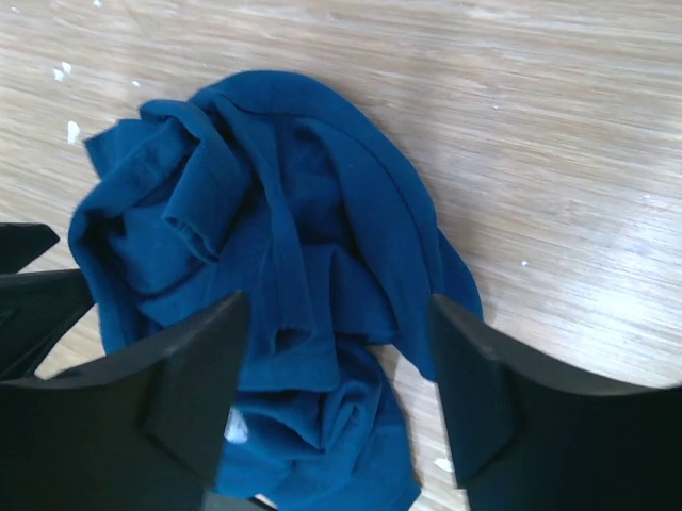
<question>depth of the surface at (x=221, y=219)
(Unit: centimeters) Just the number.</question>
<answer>16.3</answer>
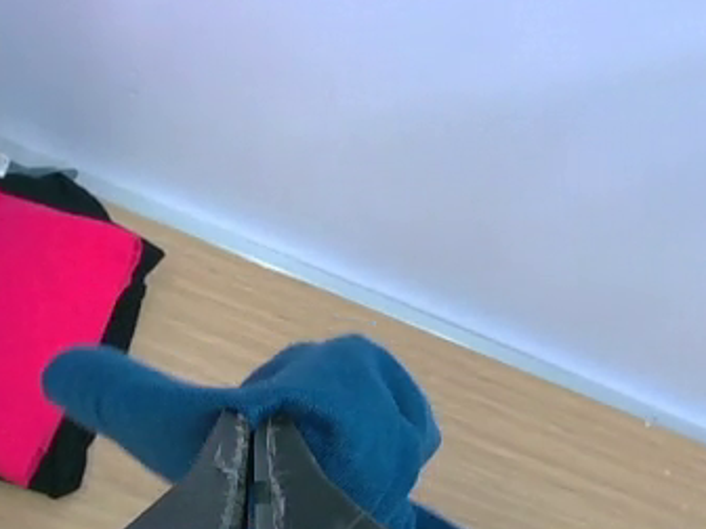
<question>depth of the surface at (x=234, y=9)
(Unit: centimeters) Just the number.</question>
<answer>67.1</answer>
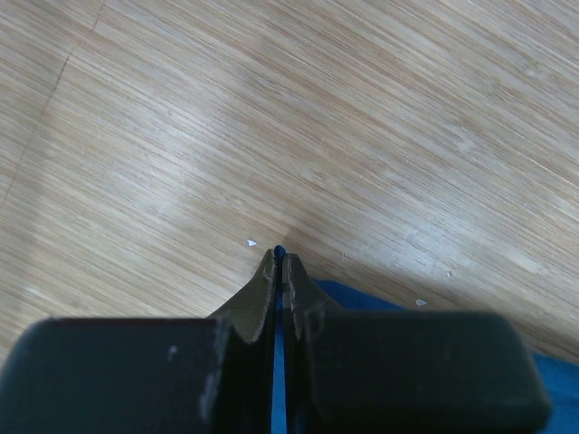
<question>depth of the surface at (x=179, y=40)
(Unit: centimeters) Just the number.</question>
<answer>13.6</answer>
